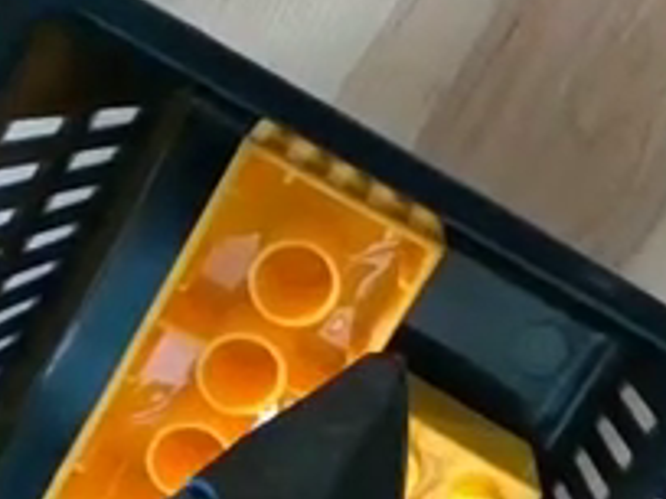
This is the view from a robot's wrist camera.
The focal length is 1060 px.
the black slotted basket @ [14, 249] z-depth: 15.4 centimeters
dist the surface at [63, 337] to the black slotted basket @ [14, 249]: 3.4 centimeters
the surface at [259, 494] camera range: 7.6 centimeters
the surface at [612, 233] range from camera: 17.5 centimeters
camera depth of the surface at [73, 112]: 14.4 centimeters
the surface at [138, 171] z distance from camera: 17.4 centimeters
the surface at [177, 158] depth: 17.5 centimeters
